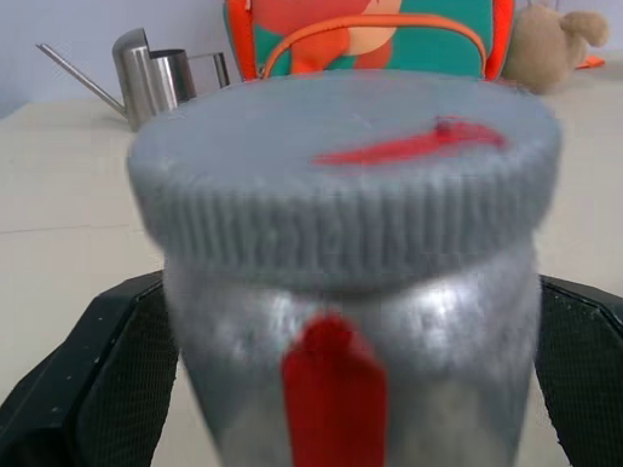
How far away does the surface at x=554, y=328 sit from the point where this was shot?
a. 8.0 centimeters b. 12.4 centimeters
a

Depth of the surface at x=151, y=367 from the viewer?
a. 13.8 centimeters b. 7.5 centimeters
b

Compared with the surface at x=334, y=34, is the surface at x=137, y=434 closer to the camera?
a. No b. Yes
b

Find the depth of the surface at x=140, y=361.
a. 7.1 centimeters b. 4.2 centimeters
a

